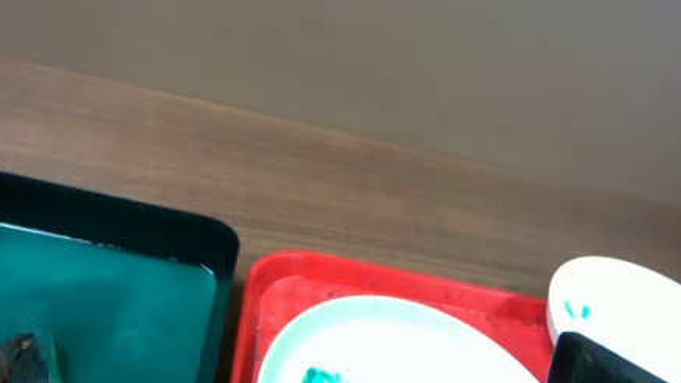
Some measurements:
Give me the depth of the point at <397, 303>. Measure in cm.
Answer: Seen from the camera, the point at <397, 303> lies at a depth of 34.7 cm.
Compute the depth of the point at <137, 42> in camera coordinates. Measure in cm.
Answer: The point at <137, 42> is at a depth of 54.9 cm.
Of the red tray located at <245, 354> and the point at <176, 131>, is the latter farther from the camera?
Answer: yes
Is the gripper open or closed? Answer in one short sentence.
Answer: The gripper is open.
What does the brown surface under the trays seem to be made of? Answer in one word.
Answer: Wood
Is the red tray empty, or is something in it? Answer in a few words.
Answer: Not empty, holding a white plate
